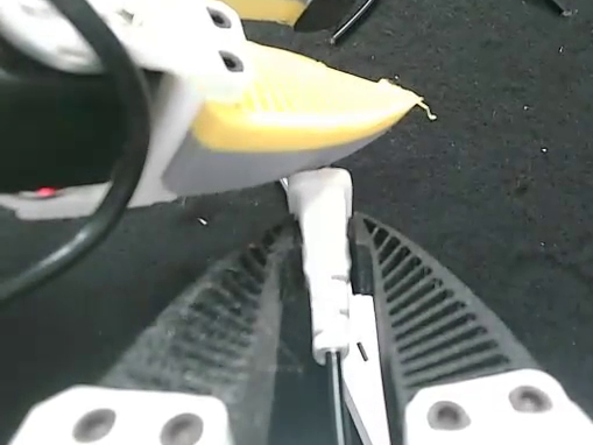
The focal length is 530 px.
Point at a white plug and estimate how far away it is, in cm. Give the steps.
Position in the image: (320, 209)
Edge pixels: (316, 169), (346, 351)
Apparent span = √((346 − 316)² + (351 − 169)²) = 184 px
Physical span ≈ 3.8 cm
Distance = focal length × physical span / apparent span = 530 × 3.8 / 184 = 10.9 cm
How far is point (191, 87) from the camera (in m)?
0.09
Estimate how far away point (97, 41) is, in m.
0.07
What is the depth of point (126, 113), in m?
0.08
